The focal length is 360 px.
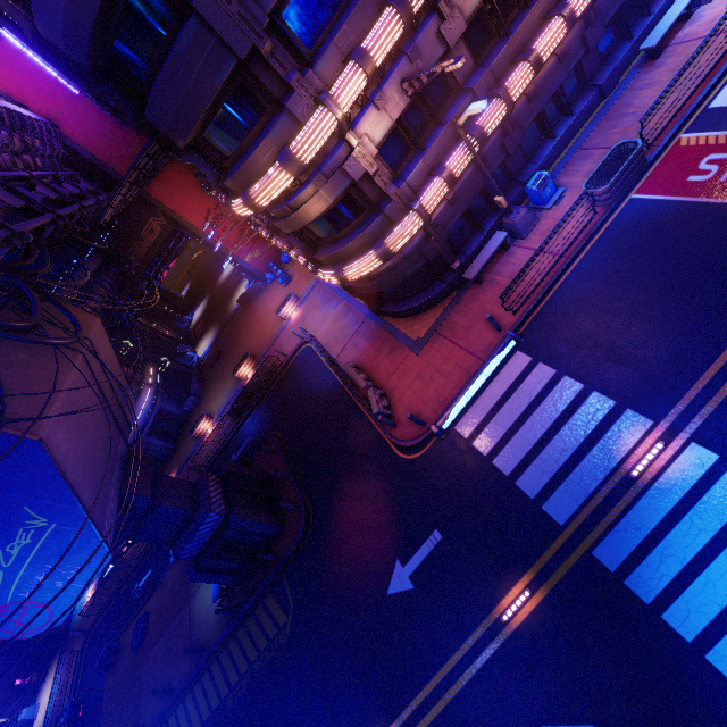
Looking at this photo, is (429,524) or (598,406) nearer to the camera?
(598,406)

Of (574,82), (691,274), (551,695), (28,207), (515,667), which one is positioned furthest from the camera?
(574,82)

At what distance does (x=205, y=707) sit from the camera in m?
16.6

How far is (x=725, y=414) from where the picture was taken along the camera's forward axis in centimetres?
891

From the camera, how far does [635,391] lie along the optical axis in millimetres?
10453

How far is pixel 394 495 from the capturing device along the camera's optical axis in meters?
14.6

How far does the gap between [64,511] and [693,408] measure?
57.8ft

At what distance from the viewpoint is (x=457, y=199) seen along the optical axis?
15148 millimetres

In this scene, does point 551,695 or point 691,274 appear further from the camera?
point 691,274

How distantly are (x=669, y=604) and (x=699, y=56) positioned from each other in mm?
18951

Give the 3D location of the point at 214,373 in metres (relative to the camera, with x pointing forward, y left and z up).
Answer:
(35.88, 14.74, -0.95)

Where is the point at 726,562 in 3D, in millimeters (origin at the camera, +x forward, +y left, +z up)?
(7832, -7820, -4295)

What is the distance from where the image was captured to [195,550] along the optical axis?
17109mm

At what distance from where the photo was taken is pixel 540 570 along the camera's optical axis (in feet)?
33.1

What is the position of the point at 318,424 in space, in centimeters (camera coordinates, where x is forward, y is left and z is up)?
(2034, 251, -340)

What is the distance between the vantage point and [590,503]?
32.8ft

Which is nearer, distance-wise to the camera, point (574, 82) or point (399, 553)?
point (399, 553)

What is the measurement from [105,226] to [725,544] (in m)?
41.3

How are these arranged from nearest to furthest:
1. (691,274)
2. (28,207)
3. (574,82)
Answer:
(691,274)
(28,207)
(574,82)

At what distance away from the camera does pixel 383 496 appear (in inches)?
589

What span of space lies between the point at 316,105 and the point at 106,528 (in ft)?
50.6

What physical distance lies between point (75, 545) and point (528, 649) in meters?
13.5

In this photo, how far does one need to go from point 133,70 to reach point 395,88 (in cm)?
844
